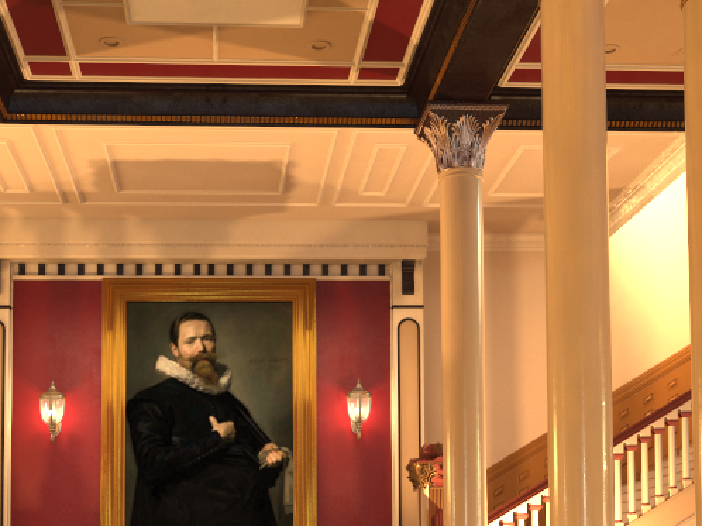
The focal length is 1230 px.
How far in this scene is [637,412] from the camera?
50.0 feet

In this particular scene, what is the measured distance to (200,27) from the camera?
31.5ft

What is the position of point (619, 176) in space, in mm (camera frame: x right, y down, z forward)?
(2841, -877, 13561)

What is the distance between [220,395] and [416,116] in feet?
16.6

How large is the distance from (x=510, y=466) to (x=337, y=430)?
221 cm

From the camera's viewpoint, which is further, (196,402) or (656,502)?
(196,402)

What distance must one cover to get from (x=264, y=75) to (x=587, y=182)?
4.21 metres

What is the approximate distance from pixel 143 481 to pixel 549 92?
8564mm

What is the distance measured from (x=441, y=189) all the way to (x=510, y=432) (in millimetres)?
5531

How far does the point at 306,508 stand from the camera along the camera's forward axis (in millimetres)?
14244

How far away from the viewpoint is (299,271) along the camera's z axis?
49.4ft

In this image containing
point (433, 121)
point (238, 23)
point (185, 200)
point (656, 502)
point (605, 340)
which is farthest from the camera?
point (185, 200)

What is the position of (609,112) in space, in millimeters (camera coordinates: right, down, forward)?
(2187, -1249, 10988)

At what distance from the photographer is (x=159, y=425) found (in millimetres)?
14345

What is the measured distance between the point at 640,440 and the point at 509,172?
344 centimetres

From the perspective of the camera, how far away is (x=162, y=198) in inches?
545

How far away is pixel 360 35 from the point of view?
979 cm

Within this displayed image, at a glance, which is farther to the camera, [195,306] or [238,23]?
[195,306]

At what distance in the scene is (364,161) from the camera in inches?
507

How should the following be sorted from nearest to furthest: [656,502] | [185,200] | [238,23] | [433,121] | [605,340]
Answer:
[605,340] < [238,23] < [433,121] < [656,502] < [185,200]

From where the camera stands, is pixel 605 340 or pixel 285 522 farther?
pixel 285 522

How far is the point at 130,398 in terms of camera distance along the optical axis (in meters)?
14.4

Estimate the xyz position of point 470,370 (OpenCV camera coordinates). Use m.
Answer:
(0.96, 0.86, 9.86)
